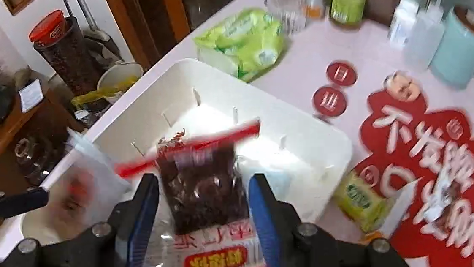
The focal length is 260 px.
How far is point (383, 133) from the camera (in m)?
0.310
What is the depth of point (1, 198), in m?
0.157
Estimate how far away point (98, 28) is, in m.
1.348
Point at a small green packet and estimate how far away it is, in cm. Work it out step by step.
Pixel: (243, 46)
Opposite edges: (226, 18), (260, 73)
Span in the image = √((260 - 226)² + (73 - 18)²) = 65 px
Actual span ≈ 10.6 cm
Depth = focal length × actual span / span in the image = 260 × 10.6 / 65 = 42.4 cm
